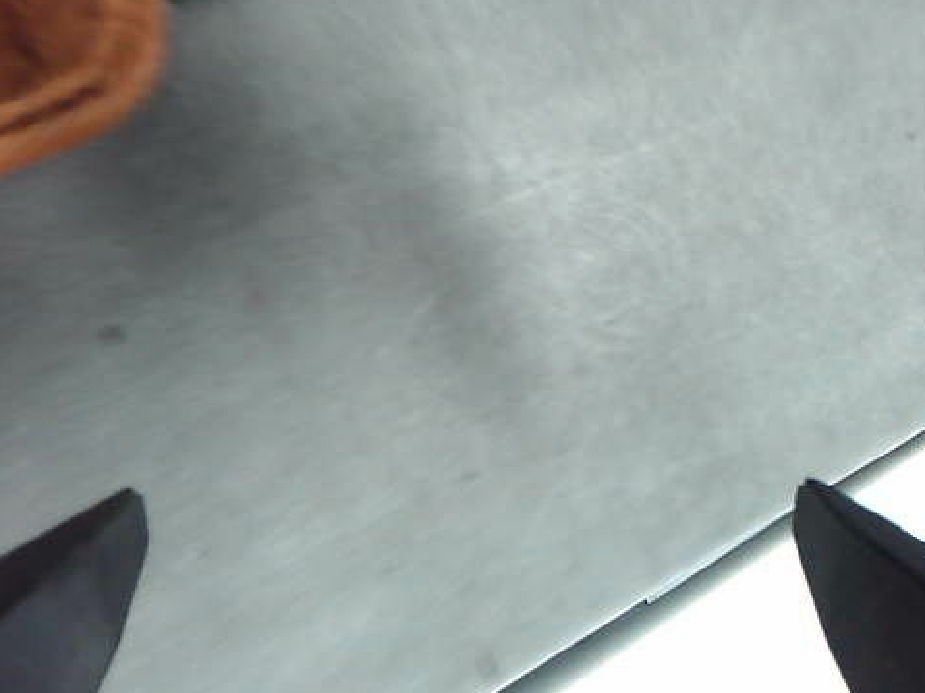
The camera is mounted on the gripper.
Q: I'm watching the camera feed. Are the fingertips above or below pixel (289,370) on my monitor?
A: The fingertips appear below pixel (289,370) in the photo.
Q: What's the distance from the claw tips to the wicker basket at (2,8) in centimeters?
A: 23.9 cm away.
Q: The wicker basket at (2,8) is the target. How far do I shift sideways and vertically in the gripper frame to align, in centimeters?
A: Shift 14.6 cm to the left and 6.0 cm up.
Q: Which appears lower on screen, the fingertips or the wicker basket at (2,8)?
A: The fingertips are lower in the photo.
